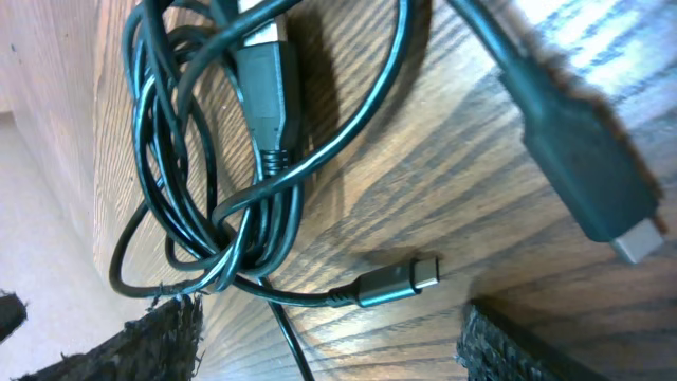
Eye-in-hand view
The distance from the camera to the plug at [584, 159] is 62 mm.
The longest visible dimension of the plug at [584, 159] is 44 mm.
